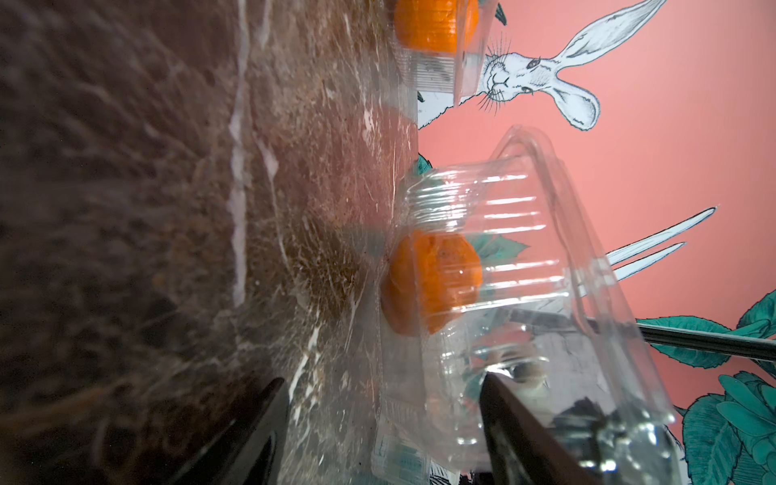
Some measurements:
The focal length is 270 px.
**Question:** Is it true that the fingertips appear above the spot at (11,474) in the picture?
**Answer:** Yes

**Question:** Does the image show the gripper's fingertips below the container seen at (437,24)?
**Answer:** Yes

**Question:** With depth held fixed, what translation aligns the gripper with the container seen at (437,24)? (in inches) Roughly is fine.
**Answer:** Right 2 inches and up 5 inches

